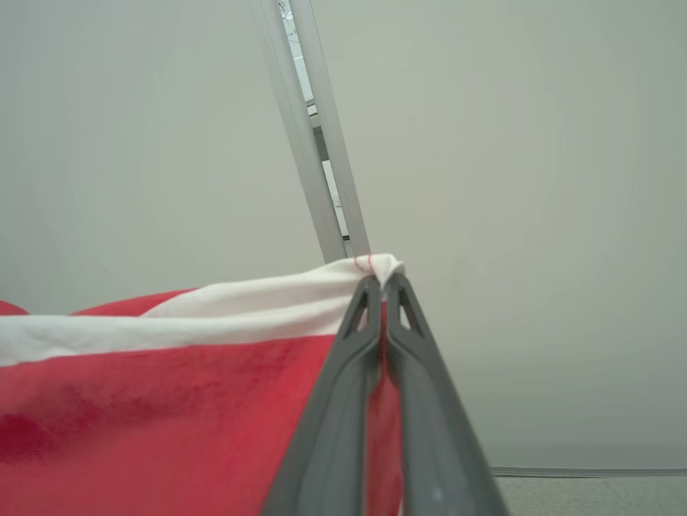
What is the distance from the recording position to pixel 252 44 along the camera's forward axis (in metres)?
0.504

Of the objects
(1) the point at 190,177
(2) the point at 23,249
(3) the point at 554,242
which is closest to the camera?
(3) the point at 554,242

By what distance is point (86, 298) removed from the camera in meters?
0.802

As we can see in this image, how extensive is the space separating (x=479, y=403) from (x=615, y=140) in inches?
18.06

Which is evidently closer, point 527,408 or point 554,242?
point 554,242

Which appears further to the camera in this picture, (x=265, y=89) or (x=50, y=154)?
(x=50, y=154)

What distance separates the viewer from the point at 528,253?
1.618 ft

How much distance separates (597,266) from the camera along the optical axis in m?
0.468

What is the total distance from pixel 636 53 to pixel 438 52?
0.217 m

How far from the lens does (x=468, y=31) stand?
0.393 meters

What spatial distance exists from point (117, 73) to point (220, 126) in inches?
8.02

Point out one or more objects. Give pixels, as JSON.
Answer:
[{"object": "garment", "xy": [129, 416]}]

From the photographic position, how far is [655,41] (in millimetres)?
342

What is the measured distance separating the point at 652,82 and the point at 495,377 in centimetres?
46.3

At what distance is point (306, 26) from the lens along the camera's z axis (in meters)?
0.439

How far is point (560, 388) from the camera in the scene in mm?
547

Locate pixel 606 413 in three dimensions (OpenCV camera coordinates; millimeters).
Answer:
(430, 256, 537)

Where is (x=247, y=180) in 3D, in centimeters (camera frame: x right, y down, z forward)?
(-15.7, -12.7, 59.4)
